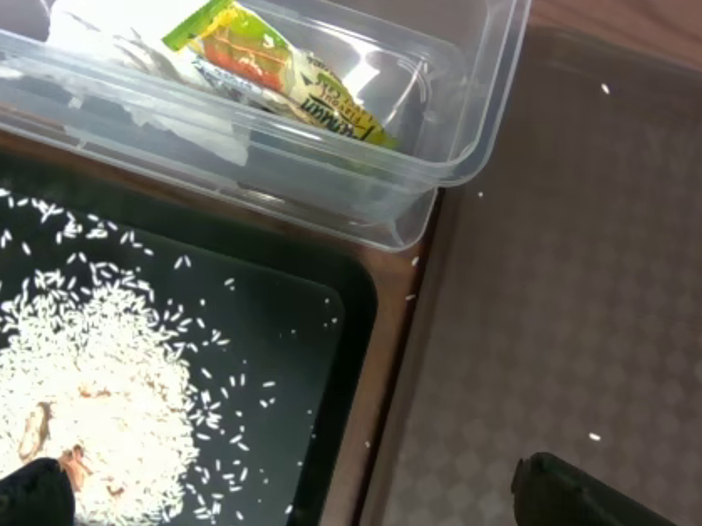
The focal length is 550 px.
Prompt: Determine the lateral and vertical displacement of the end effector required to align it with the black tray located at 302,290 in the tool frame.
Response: right by 0.3 in; down by 2.5 in

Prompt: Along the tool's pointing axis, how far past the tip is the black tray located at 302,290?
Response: 8.2 in

